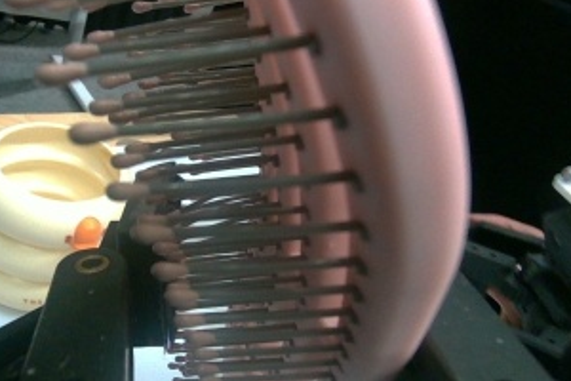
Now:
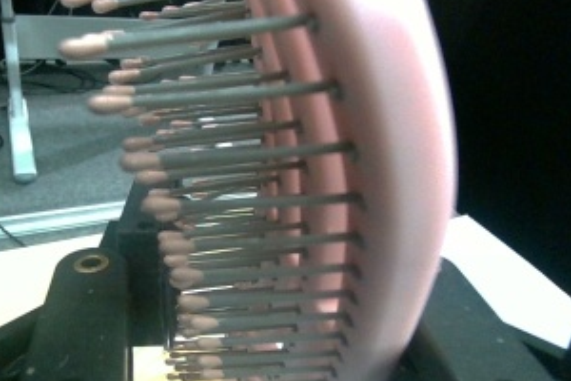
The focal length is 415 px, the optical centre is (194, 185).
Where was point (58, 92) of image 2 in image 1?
out of view
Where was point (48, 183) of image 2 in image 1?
out of view
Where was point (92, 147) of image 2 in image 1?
out of view
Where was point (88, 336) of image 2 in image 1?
on the gripper
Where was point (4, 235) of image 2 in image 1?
out of view
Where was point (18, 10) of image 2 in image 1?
out of view
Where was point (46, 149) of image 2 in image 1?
out of view
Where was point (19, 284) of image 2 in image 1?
out of view
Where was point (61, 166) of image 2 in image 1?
out of view
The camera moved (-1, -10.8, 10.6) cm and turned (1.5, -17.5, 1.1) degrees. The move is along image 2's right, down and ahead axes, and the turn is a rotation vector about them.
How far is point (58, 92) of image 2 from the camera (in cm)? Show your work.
Same point in image 1: out of view, so can't triangulate
Depth by eye ~ 179.4 cm
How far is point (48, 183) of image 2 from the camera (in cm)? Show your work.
Same point in image 1: out of view, so can't triangulate
Depth by eye ~ 134.6 cm
